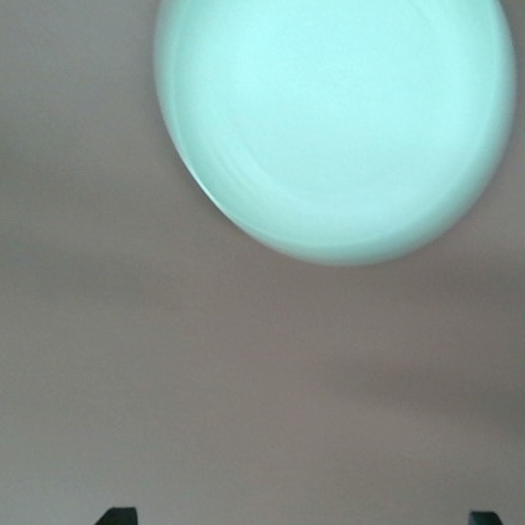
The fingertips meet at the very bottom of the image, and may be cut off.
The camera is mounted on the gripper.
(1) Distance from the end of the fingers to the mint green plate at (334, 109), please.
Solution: 298 mm
